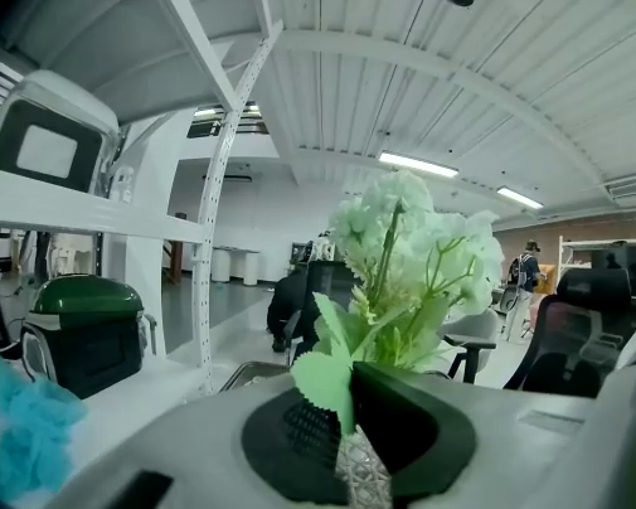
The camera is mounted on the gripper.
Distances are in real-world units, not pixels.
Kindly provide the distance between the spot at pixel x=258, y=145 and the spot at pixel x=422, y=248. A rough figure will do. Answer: roughly 13 ft
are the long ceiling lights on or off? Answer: switched on
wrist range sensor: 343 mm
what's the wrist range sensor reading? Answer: 343 mm
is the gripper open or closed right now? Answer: it looks closed around the vase holding the flowers.
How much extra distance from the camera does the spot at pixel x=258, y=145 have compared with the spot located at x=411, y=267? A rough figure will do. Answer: roughly 10 ft
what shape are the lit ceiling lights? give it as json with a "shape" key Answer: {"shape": "long rectangle"}
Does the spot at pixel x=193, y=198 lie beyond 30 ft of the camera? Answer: no
